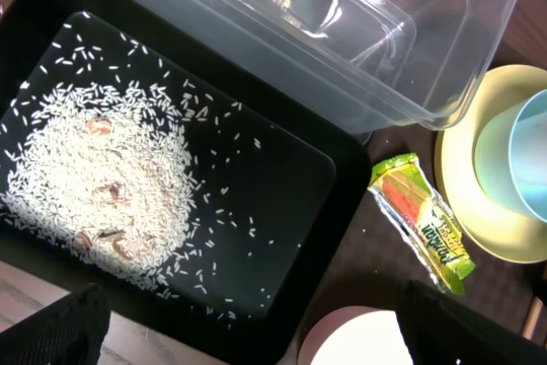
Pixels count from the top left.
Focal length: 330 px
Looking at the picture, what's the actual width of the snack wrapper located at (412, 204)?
approximately 51 millimeters
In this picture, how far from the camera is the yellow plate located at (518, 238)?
approximately 316 millimeters
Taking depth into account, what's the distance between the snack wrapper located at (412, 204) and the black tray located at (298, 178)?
approximately 109 millimeters
